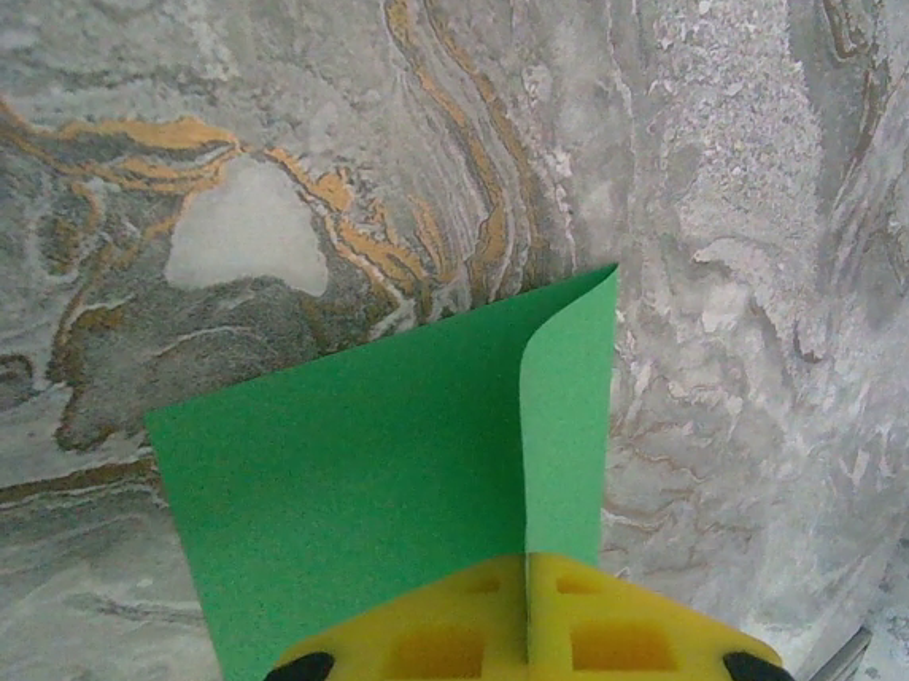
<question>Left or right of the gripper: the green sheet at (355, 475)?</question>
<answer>That's left.</answer>
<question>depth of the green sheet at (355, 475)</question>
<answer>Its depth is about 104 mm.</answer>
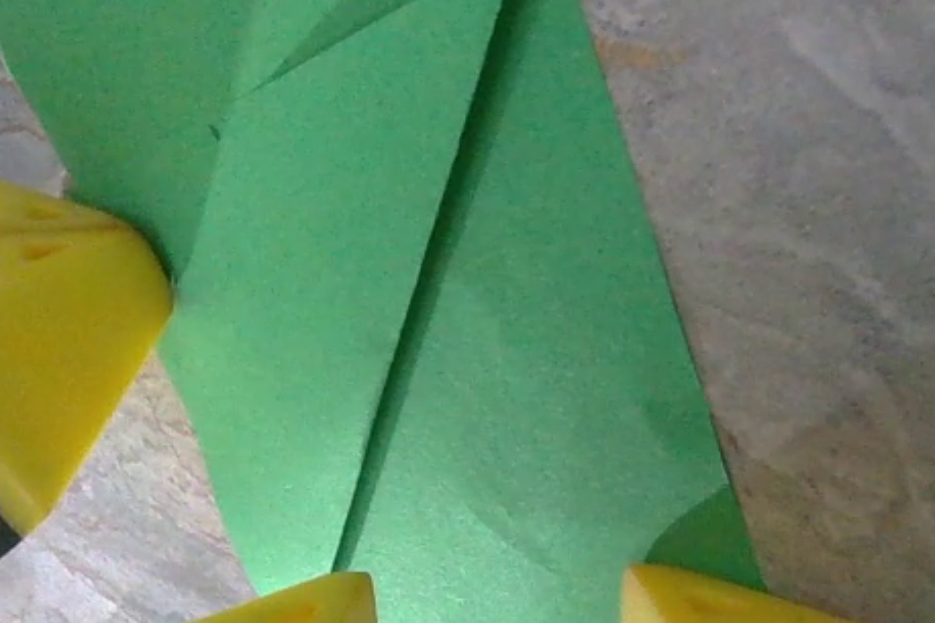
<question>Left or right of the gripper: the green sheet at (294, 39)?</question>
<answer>That's left.</answer>
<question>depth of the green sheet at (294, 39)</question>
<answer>Its depth is about 87 mm.</answer>
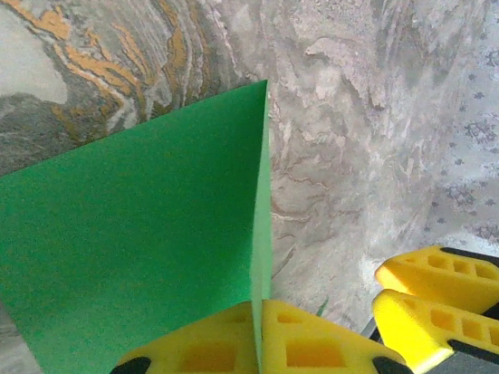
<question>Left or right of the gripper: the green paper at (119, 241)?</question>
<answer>That's left.</answer>
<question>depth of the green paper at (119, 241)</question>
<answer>Its depth is about 92 mm.</answer>
